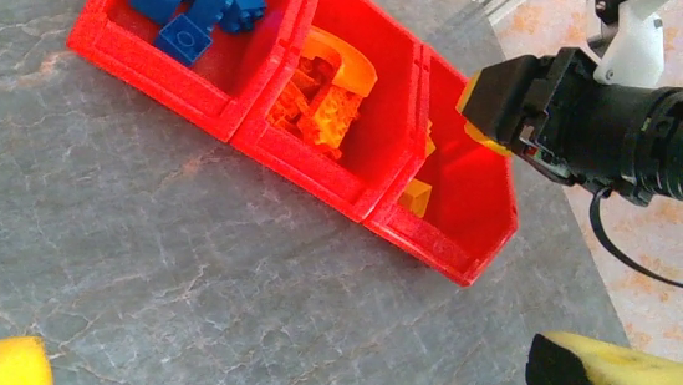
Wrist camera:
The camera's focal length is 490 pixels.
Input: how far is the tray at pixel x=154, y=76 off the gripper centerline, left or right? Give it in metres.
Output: left by 0.085 m
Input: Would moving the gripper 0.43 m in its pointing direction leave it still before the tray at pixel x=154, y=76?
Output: no
